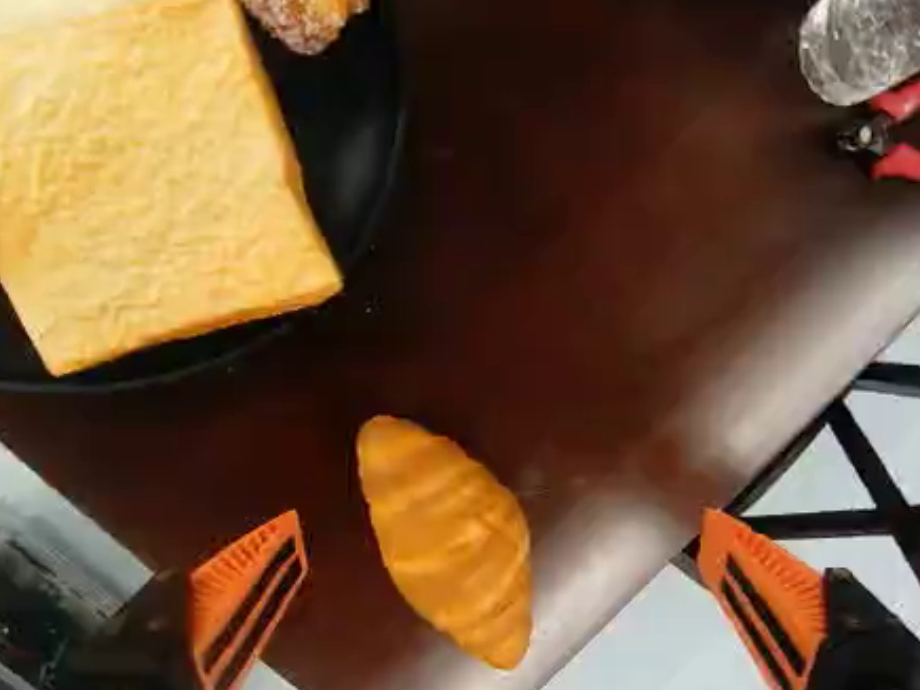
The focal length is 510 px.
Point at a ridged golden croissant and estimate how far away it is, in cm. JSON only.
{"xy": [450, 526], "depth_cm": 21.7}
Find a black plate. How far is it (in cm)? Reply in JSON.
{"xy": [342, 104], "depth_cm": 21.1}
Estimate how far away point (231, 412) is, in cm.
22.3
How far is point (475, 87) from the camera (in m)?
0.236
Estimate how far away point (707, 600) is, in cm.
122.6
